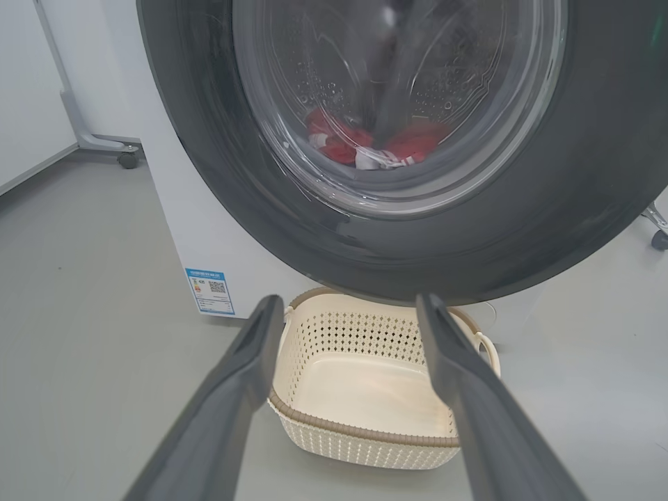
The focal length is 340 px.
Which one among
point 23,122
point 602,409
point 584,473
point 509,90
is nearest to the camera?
point 509,90

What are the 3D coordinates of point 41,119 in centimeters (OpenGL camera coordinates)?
(-83.2, 37.4, -97.3)

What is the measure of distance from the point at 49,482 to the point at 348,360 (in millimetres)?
442

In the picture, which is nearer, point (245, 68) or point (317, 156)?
point (245, 68)

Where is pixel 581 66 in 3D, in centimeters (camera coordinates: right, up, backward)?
(22.0, 16.4, -29.4)

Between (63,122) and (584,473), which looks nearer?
(584,473)

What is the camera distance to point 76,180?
1047 mm

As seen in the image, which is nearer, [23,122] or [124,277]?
[124,277]

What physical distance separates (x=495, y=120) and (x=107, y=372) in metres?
0.673

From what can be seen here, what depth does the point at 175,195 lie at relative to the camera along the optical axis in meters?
0.480

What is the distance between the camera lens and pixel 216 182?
422 millimetres

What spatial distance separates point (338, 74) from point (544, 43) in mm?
228

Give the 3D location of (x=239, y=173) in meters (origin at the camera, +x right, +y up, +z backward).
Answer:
(-0.112, 0.091, -0.412)

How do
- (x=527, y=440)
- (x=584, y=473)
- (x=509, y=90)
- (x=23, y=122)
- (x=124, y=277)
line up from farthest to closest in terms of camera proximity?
(x=23, y=122) > (x=124, y=277) > (x=584, y=473) > (x=509, y=90) > (x=527, y=440)

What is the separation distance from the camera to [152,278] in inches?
28.71

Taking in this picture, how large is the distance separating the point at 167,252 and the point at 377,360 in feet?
1.785

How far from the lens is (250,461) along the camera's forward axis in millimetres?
448

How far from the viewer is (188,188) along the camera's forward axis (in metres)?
0.470

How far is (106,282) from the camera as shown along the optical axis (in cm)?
71.4

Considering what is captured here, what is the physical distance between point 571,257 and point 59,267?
929 mm

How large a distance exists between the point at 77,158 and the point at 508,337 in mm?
1393

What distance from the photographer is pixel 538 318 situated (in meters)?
0.680

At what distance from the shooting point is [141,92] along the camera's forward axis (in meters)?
0.402
